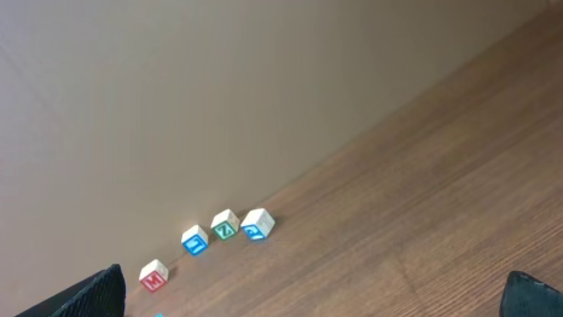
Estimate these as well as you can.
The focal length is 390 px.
the depth at the spot at (x=46, y=184) (centimetres)? Digits only.
61.4

Please tell me the depth of the spot at (x=146, y=231) as seen from the camera. In centimetres, please. Digits only.
65.4

Compute the depth of the spot at (x=349, y=86) in camera coordinates. In centimetres, please. Digits only.
62.0

